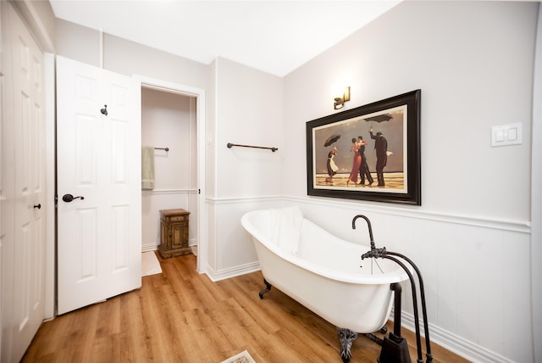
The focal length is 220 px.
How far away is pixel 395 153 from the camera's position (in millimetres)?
1751

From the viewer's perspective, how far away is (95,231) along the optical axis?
1.95 metres

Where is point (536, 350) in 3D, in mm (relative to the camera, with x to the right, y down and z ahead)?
(1387, 882, 1148)

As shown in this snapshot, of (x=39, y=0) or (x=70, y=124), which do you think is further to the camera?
(x=70, y=124)

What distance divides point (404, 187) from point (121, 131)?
2518mm

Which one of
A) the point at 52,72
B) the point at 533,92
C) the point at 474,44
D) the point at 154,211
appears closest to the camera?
the point at 533,92

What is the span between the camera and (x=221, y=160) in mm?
2523

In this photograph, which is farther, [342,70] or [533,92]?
[342,70]

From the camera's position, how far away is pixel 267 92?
2883 millimetres

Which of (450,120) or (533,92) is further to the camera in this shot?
(450,120)

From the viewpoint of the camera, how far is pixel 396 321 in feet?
3.96

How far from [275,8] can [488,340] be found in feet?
8.94

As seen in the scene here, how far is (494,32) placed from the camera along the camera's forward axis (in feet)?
4.26

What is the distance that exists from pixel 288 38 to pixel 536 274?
97.6 inches

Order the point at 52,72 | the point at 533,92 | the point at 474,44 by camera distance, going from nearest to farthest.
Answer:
the point at 533,92 → the point at 474,44 → the point at 52,72

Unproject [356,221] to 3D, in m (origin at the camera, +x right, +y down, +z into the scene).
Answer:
(0.81, 0.38, 2.07)

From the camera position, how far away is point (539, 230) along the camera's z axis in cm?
113

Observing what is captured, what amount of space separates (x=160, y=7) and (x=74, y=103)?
1070 mm

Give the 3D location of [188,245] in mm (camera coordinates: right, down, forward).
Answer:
(-1252, 970, 3334)

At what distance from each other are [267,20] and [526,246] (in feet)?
7.82

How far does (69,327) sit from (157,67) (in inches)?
96.4

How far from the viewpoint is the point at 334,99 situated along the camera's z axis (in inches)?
87.4

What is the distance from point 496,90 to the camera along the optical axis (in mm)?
1292
